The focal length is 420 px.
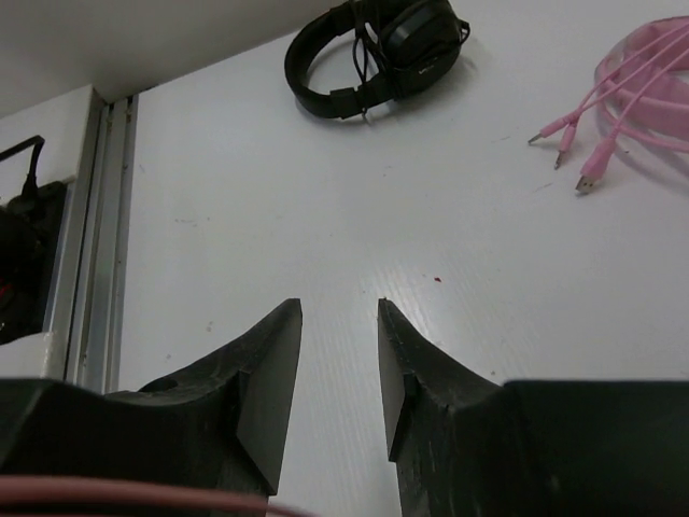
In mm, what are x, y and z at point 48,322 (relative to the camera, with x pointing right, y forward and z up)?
(-276, 378, -61)

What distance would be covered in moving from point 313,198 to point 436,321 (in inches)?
6.53

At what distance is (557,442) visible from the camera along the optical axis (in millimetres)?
31

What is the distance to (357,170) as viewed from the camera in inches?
15.70

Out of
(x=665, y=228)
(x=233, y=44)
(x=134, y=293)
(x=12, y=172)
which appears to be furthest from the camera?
(x=233, y=44)

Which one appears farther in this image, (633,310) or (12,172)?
(12,172)

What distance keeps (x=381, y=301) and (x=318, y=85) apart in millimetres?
379

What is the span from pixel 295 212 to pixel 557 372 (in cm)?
24.8

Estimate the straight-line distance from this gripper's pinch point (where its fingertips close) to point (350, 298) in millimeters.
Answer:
181

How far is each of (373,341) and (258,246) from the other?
14.2 cm

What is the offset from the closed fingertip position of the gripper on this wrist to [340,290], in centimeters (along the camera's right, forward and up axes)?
(-0.5, 18.6, -0.8)

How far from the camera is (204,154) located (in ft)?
1.533

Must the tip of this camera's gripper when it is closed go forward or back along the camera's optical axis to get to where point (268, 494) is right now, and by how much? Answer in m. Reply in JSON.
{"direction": "back", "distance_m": 0.048}

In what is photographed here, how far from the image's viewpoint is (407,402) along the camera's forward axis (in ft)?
0.248

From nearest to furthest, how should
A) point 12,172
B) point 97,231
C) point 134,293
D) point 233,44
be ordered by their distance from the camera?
point 134,293 < point 97,231 < point 12,172 < point 233,44

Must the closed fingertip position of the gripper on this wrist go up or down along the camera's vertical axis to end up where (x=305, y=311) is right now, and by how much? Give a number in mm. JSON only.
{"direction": "down", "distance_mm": 25}

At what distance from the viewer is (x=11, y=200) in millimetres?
489

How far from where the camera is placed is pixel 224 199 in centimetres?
42.1

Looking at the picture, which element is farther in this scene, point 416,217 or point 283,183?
point 283,183

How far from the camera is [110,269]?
414 millimetres

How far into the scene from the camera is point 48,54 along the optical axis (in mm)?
554

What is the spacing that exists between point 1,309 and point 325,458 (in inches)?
13.94

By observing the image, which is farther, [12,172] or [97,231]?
[12,172]

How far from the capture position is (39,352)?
1.188ft

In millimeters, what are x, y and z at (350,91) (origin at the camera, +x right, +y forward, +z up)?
(-3, 402, 157)

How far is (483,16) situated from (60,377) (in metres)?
0.563

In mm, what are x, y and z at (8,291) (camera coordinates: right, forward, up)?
(-341, 412, -35)
